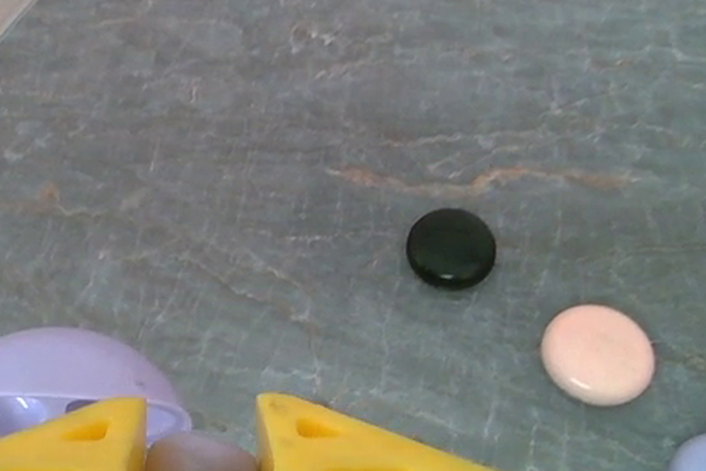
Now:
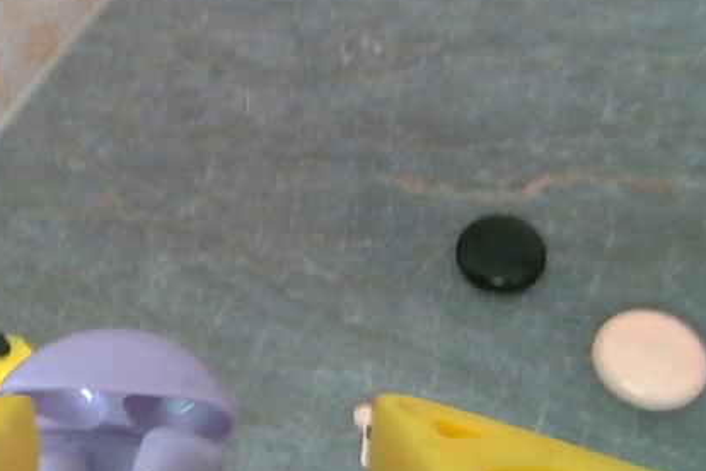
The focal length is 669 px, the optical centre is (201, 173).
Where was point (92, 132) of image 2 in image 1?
[30, 121]
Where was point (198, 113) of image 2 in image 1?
[142, 103]
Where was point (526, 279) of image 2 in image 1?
[476, 274]
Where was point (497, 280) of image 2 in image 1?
[446, 276]
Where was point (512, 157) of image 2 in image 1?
[461, 151]
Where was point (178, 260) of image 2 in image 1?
[119, 255]
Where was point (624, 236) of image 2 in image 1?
[572, 231]
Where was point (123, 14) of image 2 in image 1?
out of view
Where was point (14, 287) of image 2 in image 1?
out of view
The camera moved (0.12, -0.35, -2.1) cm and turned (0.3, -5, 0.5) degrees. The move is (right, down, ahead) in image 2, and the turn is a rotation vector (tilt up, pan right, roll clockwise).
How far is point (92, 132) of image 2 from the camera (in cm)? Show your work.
Match in image 1: (30, 121)
Lens distortion: small
With the camera's turn undone = (30, 121) rotated by (-0.3, 5, -0.5) degrees = (91, 127)
Disparity in y = 127 − 132 = -5 px, too small to triangulate
Estimated depth ≈ 60.3 cm
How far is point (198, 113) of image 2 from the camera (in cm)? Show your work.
Match in image 1: (142, 103)
Lens distortion: small
With the camera's turn undone = (142, 103) rotated by (-0.3, 5, -0.5) degrees = (200, 107)
Disparity in y = 107 − 113 = -6 px, too small to triangulate
Estimated depth ≈ 56.3 cm
